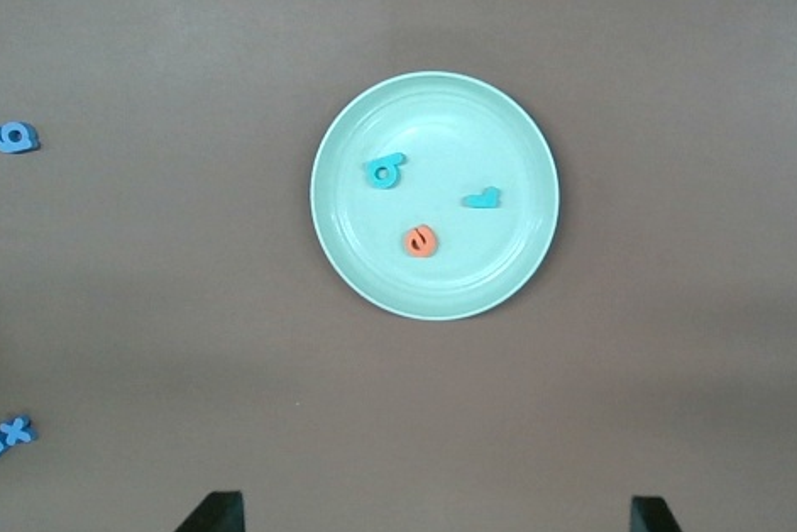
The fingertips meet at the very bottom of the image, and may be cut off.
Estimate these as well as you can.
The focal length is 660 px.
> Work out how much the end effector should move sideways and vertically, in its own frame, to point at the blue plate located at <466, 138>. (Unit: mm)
left 2 millimeters, up 125 millimeters
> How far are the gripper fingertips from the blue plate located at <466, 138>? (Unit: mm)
405 millimeters
